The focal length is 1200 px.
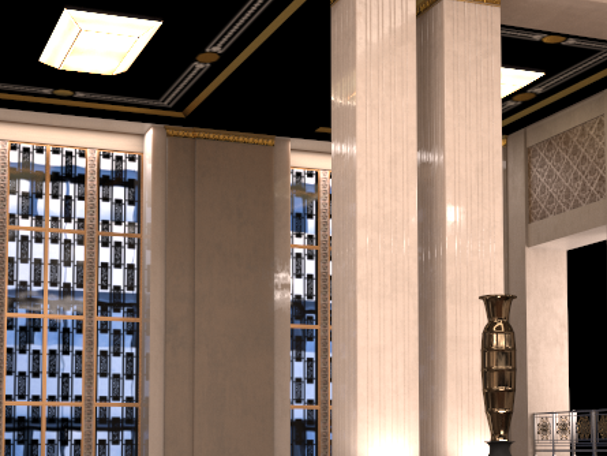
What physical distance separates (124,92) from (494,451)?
8.94m

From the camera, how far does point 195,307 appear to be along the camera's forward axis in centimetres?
1866

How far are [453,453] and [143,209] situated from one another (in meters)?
8.38

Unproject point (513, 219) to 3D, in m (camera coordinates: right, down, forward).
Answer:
(3.34, -0.13, 19.13)

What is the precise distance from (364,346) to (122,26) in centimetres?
520

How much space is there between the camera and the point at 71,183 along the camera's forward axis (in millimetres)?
18976

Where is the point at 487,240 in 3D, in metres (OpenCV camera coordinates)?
(1.99, 0.15, 12.99)

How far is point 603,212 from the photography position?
666 inches

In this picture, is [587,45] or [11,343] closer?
[587,45]

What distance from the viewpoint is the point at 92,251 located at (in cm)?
1888

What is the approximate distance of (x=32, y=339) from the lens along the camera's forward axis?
18.3 meters

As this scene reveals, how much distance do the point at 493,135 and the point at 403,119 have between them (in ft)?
3.58

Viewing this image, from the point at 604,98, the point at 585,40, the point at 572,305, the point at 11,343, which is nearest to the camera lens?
the point at 585,40

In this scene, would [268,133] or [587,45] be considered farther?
[268,133]

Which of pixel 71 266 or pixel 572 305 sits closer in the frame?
pixel 71 266

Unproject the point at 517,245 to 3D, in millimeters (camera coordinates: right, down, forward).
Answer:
(3375, 276, 18950)

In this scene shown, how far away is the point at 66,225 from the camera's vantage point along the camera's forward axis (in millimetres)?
18832

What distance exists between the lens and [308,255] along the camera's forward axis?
20.2 m

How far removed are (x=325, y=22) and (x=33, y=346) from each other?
7.17 metres

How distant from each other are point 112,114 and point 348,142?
6.67 metres

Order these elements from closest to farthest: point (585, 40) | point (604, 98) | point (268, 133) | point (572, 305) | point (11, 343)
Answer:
point (585, 40) < point (604, 98) < point (11, 343) < point (268, 133) < point (572, 305)

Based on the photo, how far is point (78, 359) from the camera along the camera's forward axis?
18536mm

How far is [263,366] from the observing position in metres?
18.9
